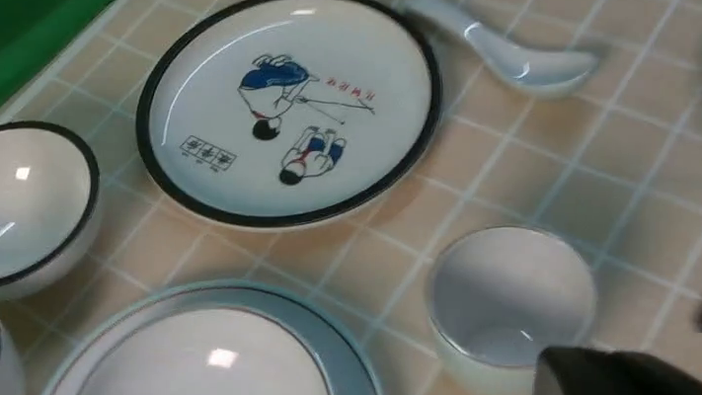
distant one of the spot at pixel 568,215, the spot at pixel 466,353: the spot at pixel 568,215
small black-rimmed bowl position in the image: 2,207
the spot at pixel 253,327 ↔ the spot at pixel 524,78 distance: 238 mm
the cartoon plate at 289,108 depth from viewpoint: 560 mm
